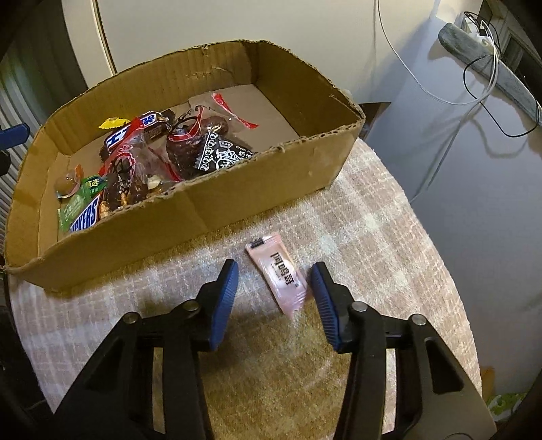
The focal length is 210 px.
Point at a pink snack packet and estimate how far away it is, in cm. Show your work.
Location: (278, 273)
Endpoints: (266, 282), (295, 266)
Size in the image = sqrt((295 - 266)^2 + (282 - 266)^2) = 33 px
Actual size ≈ 2.0 cm
Distance = focal length * actual size / size in the image = 210 * 2.0 / 33 = 12.7 cm
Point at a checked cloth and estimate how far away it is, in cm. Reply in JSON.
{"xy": [369, 230], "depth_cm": 13.9}
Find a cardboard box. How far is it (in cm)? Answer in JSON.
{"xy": [237, 200], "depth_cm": 10.3}
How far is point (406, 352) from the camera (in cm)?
5.4
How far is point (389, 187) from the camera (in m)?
0.158
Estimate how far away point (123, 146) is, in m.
0.110
